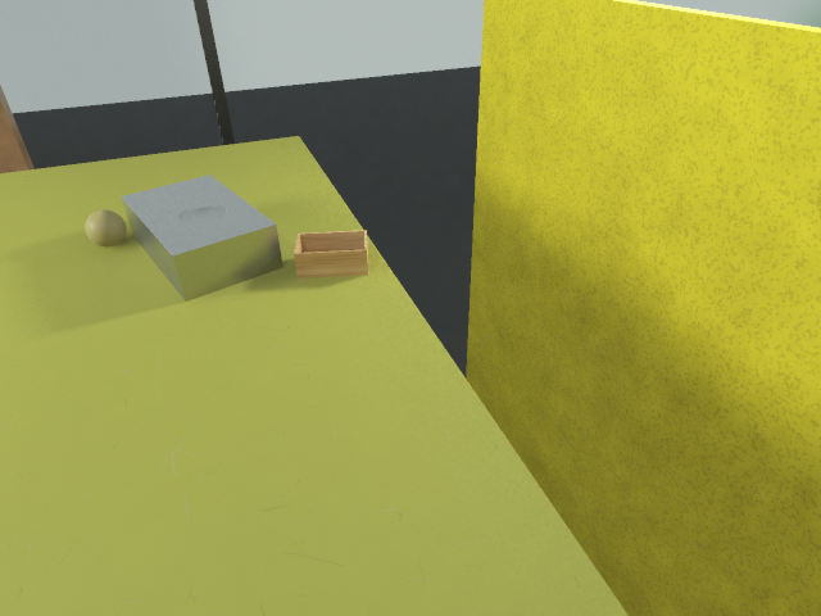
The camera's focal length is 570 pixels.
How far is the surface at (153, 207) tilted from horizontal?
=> 0 degrees
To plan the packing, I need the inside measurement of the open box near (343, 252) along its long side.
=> 2.6 inches
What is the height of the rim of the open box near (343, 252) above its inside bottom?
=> 1.0 inches
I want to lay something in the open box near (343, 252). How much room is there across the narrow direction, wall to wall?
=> 1.6 inches
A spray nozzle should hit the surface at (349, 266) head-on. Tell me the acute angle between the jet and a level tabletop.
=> 0 degrees
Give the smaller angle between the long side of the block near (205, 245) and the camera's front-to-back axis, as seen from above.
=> 37 degrees
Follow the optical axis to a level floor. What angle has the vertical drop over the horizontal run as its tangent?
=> 34 degrees
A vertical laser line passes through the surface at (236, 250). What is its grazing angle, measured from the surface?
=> 0 degrees
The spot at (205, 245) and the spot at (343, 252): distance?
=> 4.9 inches
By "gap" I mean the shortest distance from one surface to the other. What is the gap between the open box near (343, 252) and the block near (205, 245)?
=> 0.6 inches
